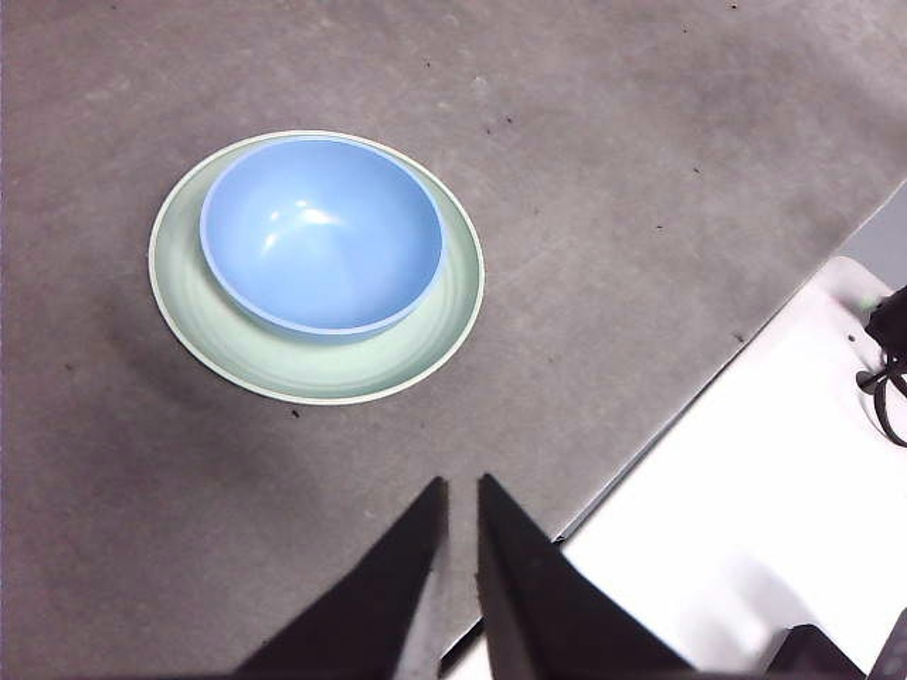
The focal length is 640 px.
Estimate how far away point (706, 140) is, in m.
0.570
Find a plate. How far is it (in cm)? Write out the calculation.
Pixel: (269, 361)
Edge pixels: (149, 267), (482, 267)
Apparent size = 482 − 149 = 333 px
Actual size ≈ 20.3 cm
Depth = focal length × actual size / apparent size = 640 × 20.3 / 333 = 39.0 cm
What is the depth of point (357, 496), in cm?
36.0
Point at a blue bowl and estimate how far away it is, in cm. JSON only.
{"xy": [322, 234], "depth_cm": 43.0}
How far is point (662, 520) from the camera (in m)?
0.391
